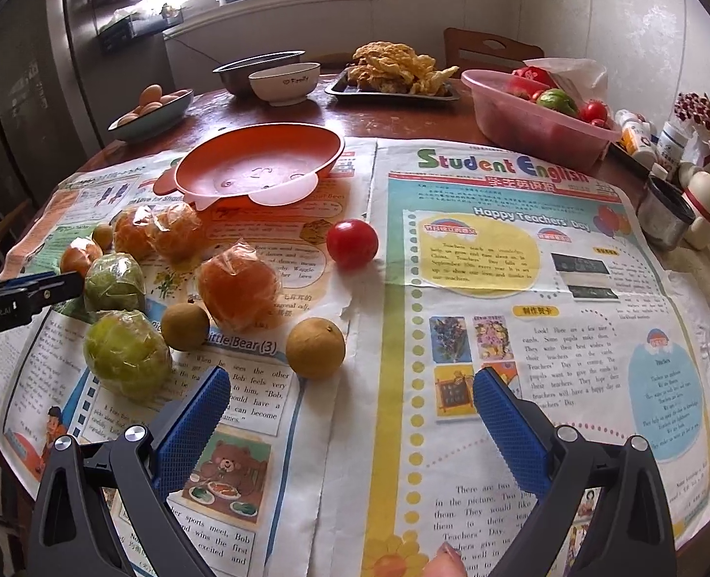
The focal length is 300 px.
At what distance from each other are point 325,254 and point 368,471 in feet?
0.403

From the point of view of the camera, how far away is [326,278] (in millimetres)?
168

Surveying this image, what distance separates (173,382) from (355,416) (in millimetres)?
93

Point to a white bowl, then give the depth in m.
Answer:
(285, 82), 0.348 m

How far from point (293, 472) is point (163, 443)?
60mm

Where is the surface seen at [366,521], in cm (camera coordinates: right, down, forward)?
(0.5, 9.0, 9.0)

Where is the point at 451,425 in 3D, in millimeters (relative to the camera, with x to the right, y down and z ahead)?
(41, 59, 115)

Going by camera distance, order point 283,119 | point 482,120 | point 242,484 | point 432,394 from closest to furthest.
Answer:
point 242,484
point 432,394
point 482,120
point 283,119

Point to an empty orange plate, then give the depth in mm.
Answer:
(258,160), 259 mm

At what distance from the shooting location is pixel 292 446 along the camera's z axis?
0.110m

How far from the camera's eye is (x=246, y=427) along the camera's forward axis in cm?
11.5

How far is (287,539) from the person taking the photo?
3.31 inches

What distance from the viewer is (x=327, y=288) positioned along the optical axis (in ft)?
0.534

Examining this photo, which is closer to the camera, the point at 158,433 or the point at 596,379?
the point at 158,433

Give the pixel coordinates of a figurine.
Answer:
(703, 204)

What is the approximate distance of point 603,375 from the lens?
0.118 meters

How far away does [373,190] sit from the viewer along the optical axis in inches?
8.77

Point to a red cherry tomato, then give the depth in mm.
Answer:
(352, 243), 157 mm

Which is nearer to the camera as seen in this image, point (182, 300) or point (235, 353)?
point (235, 353)

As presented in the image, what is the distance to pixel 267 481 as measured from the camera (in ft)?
0.329

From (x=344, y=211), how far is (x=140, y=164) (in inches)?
12.11

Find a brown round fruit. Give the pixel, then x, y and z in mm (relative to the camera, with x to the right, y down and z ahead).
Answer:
[315, 349], at (-16, 24, 118)
